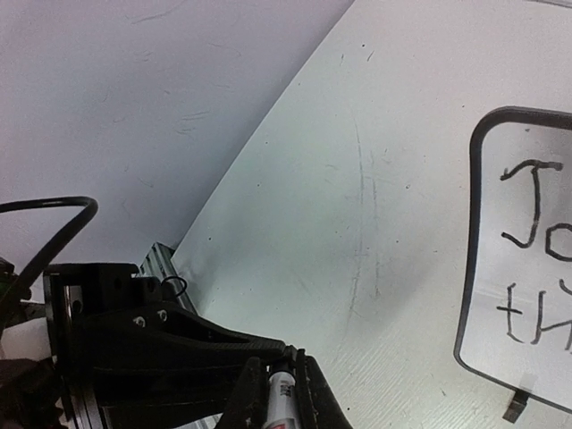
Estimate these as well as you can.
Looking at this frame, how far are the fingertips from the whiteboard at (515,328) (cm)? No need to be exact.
~16 centimetres

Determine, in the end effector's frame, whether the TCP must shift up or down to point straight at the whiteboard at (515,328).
down

